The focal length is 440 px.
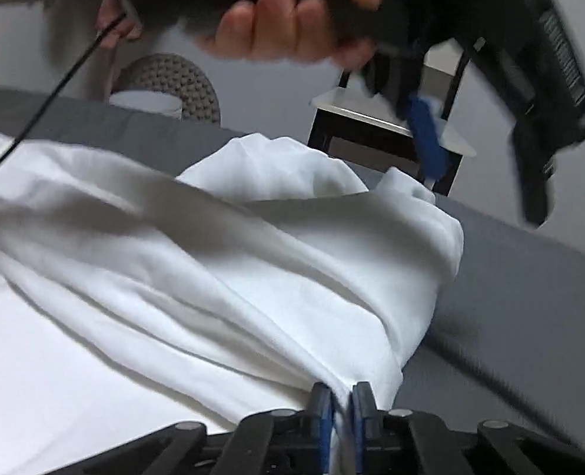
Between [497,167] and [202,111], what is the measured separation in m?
1.082

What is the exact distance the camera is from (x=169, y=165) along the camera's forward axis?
39.9cm

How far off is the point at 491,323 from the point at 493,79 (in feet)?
0.566

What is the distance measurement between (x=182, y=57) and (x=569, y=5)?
1.367 m

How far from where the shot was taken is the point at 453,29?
0.181 m

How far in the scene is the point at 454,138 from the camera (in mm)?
1120

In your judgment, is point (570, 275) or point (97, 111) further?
point (97, 111)

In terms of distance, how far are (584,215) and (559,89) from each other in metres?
1.591

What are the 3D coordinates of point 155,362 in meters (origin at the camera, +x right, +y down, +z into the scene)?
(-0.054, 0.047, 0.160)

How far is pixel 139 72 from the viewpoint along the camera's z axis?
1.544 meters

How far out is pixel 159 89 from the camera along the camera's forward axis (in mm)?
1566

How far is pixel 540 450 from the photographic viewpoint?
0.229 ft

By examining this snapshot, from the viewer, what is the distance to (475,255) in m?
0.366

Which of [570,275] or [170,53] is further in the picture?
[170,53]

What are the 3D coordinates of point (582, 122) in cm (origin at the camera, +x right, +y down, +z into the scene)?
(11.5, -5.1, 14.7)

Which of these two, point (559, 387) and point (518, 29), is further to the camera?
point (559, 387)

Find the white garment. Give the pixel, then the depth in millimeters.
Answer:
(219,259), 206 millimeters

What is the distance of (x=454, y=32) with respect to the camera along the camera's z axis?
182 millimetres
